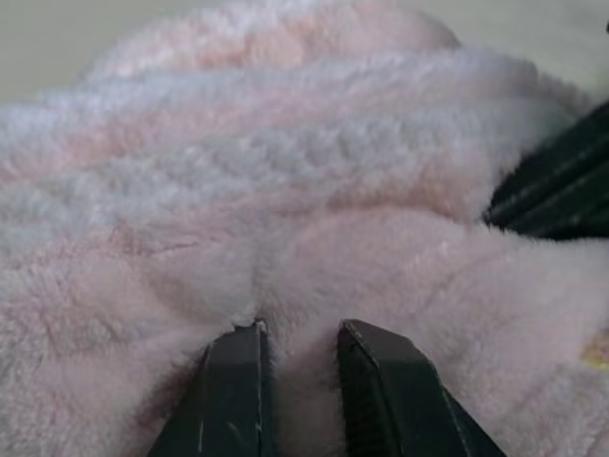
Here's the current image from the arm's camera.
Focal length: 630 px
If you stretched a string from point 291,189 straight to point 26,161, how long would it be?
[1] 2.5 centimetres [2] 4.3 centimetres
2
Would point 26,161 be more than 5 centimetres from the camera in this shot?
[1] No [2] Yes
2
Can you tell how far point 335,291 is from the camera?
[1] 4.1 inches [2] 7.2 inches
1
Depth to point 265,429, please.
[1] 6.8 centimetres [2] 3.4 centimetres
1
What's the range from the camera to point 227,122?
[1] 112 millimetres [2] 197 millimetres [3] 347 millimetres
1
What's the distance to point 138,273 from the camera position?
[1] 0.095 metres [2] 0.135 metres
1
